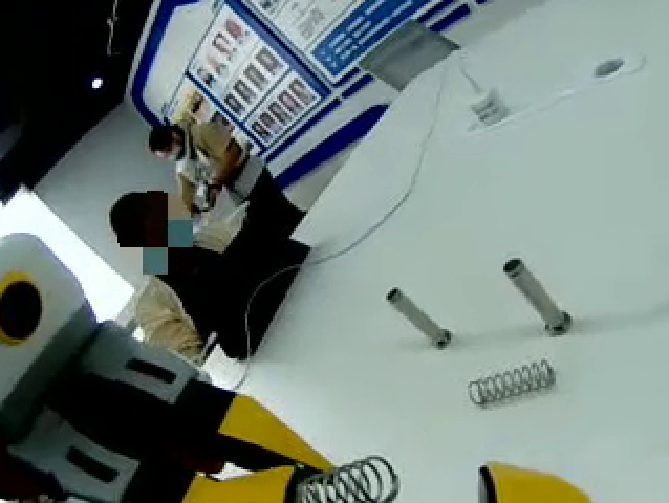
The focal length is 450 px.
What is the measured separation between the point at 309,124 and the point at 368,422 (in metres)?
3.29

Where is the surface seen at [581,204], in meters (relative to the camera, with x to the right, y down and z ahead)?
(0.186, -0.037, 0.295)

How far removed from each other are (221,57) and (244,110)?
0.53 meters

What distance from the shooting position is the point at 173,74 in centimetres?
373.5

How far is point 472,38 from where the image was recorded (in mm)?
2146

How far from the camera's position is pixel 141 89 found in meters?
4.22

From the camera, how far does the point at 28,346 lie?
13.9cm

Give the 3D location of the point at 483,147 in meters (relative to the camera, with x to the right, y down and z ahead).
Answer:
(0.179, -0.128, 0.506)

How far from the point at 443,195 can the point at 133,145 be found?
4827 mm

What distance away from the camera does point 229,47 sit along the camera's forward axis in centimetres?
311.8

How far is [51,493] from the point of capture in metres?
0.13

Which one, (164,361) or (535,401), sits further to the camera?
(535,401)

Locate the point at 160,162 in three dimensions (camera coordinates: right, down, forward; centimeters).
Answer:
(-197.0, -99.2, 462.4)

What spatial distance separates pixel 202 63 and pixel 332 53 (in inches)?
53.60

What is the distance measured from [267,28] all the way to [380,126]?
7.354 feet

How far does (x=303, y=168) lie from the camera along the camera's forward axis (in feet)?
12.69

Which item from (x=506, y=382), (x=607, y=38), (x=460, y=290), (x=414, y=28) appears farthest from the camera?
(x=414, y=28)

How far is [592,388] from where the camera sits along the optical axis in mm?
190

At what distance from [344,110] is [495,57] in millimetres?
2398

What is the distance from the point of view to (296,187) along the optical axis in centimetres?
412.2

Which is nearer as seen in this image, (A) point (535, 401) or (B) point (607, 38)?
(A) point (535, 401)

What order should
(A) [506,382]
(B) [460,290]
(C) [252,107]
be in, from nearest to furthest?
(A) [506,382]
(B) [460,290]
(C) [252,107]

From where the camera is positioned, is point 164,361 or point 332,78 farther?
point 332,78
